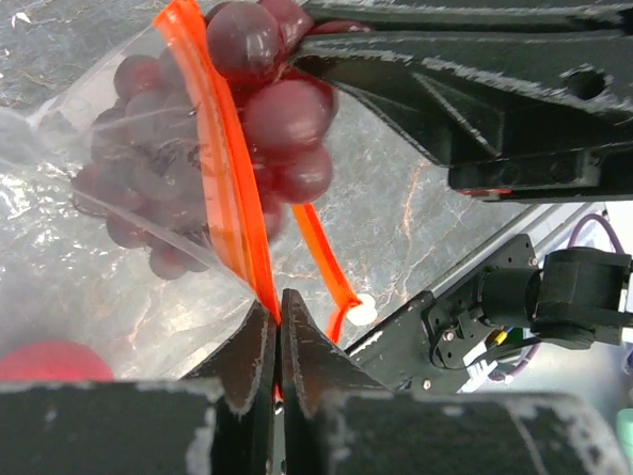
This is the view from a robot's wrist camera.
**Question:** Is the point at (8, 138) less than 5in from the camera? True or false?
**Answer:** false

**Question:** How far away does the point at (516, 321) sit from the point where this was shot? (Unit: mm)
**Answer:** Maybe 482mm.

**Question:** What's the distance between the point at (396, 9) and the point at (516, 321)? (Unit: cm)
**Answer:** Roughly 42.3cm in a straight line.

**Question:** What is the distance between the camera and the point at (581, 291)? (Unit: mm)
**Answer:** Roughly 411mm.

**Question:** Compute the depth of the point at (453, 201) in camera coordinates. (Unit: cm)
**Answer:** About 51.5cm from the camera.

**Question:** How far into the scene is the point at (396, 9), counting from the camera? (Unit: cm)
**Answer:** Somewhere near 13.0cm.

